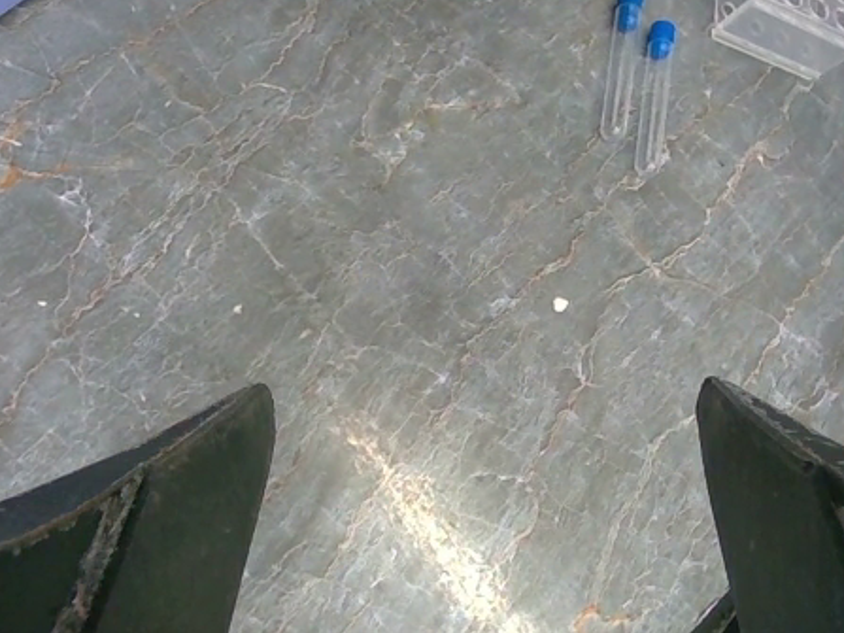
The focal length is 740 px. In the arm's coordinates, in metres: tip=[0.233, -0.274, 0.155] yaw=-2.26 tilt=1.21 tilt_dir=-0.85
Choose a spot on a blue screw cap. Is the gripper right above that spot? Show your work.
Blue screw cap: pixel (661, 34)
Going straight down, the gripper lands at: (339, 464)
Gap right in the image: about 0.146 m
Gap up in the image: about 0.217 m
Image right, in the arm's axes = (cos(yaw), sin(yaw)) = (cos(-2.26), sin(-2.26)) = (-0.636, -0.772)
Image up, in the arm's axes = (-sin(yaw), cos(yaw)) = (0.772, -0.636)
Move = gap right * image right + gap up * image up = 0.146 * (-0.636, -0.772) + 0.217 * (0.772, -0.636) = (0.075, -0.251) m
Target = tip + move = (0.233, -0.274) + (0.075, -0.251) = (0.308, -0.525) m
Length of the move = sqrt(0.075^2 + (-0.251)^2) = 0.262 m
Lined up (within 0.02 m)? 0.262 >= 0.02, so no
